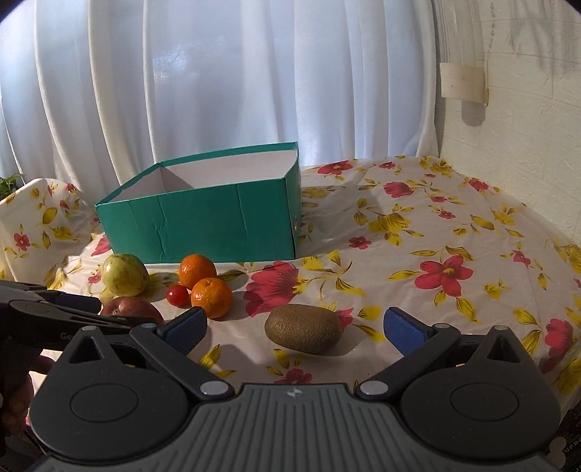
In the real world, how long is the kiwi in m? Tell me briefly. About 0.064m, I think.
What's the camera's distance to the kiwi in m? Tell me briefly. It's 0.208m away.
